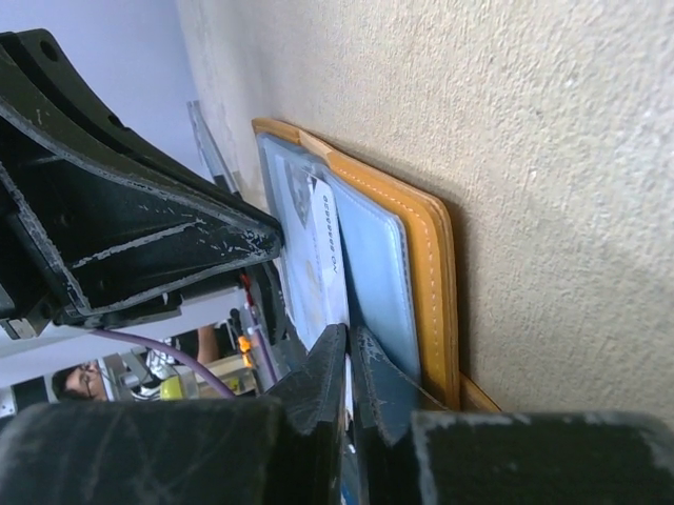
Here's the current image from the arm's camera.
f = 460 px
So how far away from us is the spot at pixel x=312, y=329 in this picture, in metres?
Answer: 0.190
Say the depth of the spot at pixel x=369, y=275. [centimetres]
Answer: 11.5
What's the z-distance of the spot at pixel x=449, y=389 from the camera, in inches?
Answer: 3.8
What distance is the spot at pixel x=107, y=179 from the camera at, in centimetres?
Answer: 17.0
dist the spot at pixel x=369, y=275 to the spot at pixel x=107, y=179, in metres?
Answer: 0.112
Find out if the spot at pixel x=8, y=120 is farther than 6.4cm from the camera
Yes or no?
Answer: Yes.
